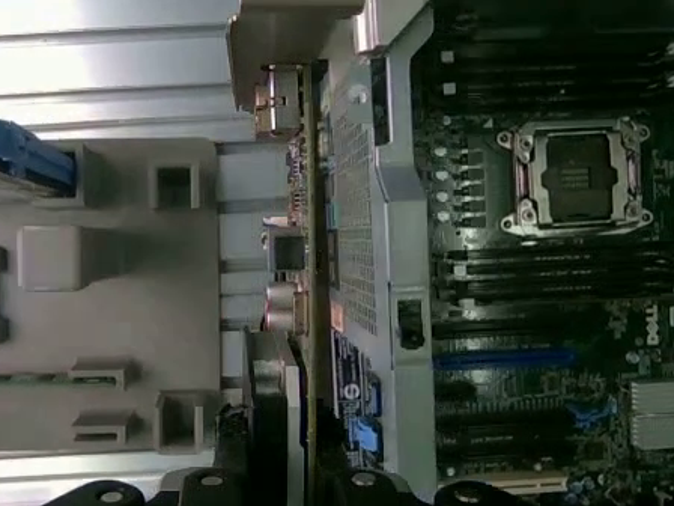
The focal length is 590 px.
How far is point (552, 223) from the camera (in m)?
0.385
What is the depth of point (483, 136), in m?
0.386
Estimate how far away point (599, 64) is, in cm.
38.4
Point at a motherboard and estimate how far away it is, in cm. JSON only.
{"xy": [573, 158], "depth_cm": 38.5}
